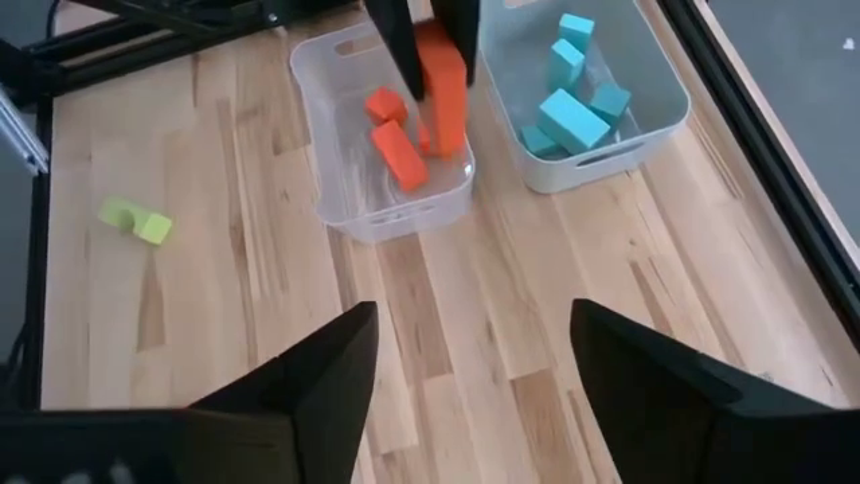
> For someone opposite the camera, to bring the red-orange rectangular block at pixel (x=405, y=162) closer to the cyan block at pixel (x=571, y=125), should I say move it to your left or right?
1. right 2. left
2
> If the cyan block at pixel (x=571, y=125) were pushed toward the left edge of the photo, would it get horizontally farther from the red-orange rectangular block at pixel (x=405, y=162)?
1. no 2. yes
1
